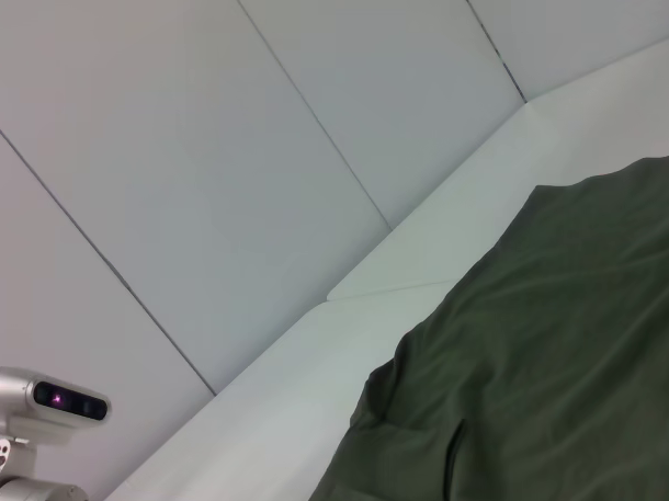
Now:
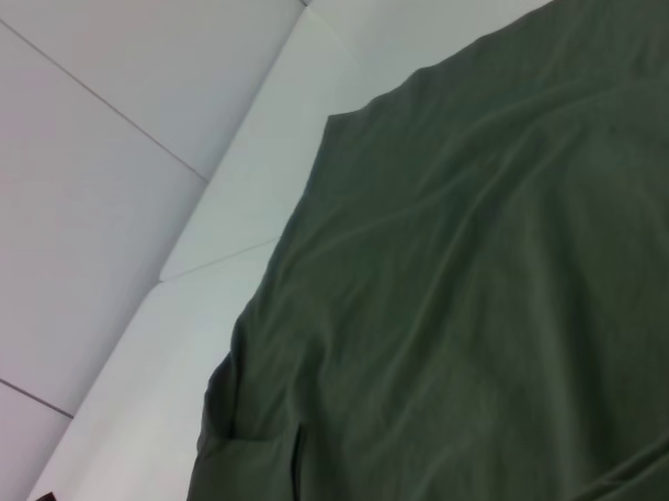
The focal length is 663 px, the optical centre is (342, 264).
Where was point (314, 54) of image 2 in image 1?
[527, 140]
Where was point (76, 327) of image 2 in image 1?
[245, 316]
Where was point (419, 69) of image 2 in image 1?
[644, 158]
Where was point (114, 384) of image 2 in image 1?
[265, 372]
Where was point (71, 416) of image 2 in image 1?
[215, 392]
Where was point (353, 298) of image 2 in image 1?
[535, 333]
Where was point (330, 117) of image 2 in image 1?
[538, 187]
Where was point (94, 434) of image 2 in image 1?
[237, 408]
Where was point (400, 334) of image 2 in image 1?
[583, 368]
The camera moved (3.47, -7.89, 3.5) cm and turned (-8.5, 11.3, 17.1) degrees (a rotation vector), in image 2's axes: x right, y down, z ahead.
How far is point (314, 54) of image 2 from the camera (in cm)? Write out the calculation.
In image 1: (527, 140)
Lens distortion: small
Without the rotation = (527, 140) rotated by (8.5, -11.3, -17.1) degrees = (339, 10)
Parallax in y = 10 - 54 = -44 px
Pixels from centre = 10 - 264 = -254 px
Depth = (focal length * move down - pixels from centre * move ahead) / parallax = (663 * (-7.89) - (-254) * 3.5) / (-44) = (-5231.07 - (-889)) / (-44) = -4342.07 / (-44) = 98.7 cm
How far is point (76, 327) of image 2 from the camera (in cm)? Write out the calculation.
In image 1: (245, 316)
Lens distortion: small
Without the rotation = (245, 316) rotated by (8.5, -11.3, -17.1) degrees = (114, 266)
Parallax in y = 266 - 327 = -61 px
Pixels from centre = 266 - 264 = 2 px
Depth = (focal length * move down - pixels from centre * move ahead) / parallax = (663 * (-7.89) - 2 * 3.5) / (-61) = (-5231.07 - 7) / (-61) = -5238.07 / (-61) = 85.9 cm
